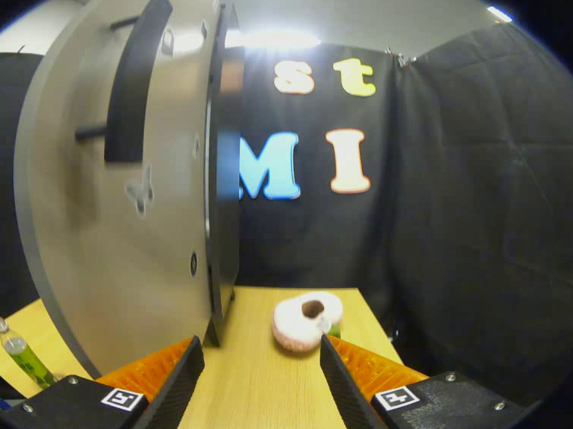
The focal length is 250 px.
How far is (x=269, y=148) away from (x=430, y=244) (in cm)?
72.1

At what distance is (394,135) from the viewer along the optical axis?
3.043 ft

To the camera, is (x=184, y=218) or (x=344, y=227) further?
(x=344, y=227)

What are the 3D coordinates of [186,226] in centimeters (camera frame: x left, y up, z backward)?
(13.1, -1.6, -29.8)

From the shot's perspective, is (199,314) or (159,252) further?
(199,314)

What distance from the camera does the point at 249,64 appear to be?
0.959 meters

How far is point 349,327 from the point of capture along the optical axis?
54.4cm

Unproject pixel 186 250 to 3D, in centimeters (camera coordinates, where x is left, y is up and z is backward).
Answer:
(13.2, -5.3, -29.8)

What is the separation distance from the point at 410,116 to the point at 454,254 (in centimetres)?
65.1

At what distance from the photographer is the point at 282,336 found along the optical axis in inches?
17.39

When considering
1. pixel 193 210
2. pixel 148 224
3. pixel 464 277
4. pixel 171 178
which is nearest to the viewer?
pixel 148 224

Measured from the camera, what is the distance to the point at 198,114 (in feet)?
1.052

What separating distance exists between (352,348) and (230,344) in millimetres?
447

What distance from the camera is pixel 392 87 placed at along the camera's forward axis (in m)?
0.938

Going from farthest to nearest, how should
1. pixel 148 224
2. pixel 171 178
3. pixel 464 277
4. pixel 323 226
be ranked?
pixel 323 226 > pixel 464 277 > pixel 171 178 > pixel 148 224

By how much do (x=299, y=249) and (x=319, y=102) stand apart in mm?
710

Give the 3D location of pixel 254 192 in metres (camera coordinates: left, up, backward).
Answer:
(0.118, 0.093, -0.902)

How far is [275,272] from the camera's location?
89.3cm

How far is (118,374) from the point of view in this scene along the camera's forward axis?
0.222ft

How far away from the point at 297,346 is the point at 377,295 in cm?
61.0

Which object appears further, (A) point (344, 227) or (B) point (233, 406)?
(A) point (344, 227)

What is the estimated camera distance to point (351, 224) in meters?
0.909

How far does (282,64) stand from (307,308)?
3.800ft
